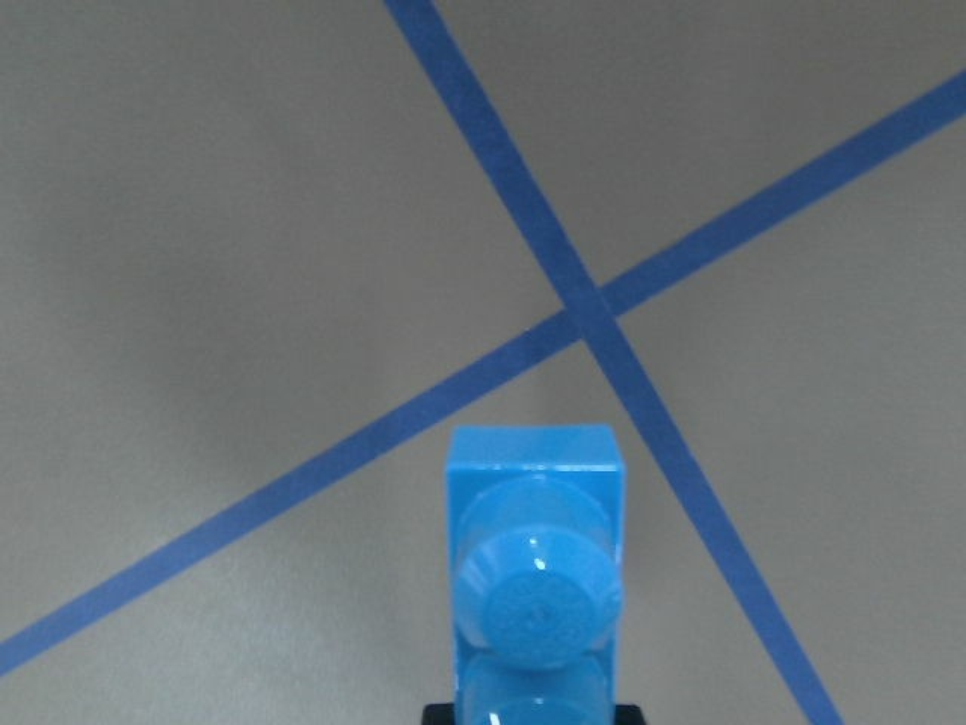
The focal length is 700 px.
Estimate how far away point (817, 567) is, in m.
0.217
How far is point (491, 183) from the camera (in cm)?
18.6
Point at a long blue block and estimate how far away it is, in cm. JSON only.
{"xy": [535, 582], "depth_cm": 12.1}
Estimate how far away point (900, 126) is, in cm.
18.1
